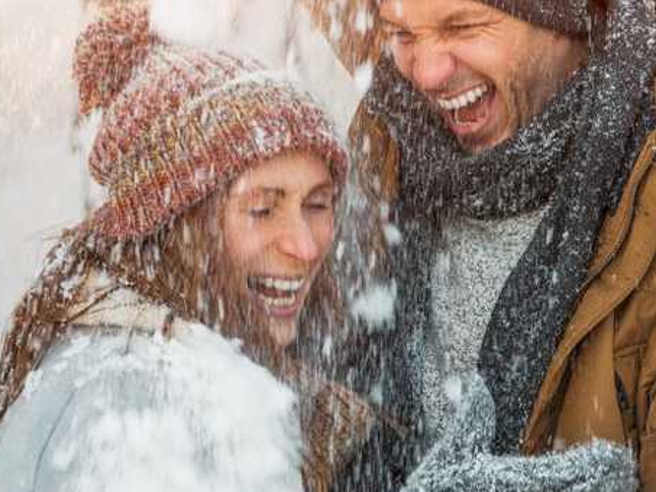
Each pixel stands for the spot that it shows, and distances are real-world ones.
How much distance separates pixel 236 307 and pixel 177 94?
1.32 ft

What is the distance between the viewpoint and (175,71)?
7.59ft

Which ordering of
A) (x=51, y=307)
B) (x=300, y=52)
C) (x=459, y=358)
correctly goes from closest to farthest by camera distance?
(x=51, y=307)
(x=459, y=358)
(x=300, y=52)

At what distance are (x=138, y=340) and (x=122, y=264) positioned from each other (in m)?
0.19

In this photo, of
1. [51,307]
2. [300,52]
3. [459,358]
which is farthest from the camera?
[300,52]

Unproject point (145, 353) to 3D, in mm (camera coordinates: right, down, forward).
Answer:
(-289, 170, 2070)

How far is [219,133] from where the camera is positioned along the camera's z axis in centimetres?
226

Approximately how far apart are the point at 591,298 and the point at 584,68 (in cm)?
47

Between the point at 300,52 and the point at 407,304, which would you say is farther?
the point at 300,52

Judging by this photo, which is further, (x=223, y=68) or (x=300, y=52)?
(x=300, y=52)

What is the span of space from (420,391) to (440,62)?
675mm

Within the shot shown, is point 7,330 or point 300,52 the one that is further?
point 300,52

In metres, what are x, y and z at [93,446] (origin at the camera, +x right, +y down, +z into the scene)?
(-0.36, 0.30, 1.99)

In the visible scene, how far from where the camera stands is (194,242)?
7.58 feet

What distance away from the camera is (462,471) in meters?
2.19

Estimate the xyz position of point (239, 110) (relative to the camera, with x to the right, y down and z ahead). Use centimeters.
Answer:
(-16, -24, 228)

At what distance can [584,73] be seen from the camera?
245cm

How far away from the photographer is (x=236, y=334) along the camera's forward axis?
2374 mm

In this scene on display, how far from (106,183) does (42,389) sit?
1.32 feet

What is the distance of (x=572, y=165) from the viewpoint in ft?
7.73

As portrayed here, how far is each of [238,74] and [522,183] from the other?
59 cm

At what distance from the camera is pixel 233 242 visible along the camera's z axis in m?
2.35

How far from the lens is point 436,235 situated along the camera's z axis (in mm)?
2728
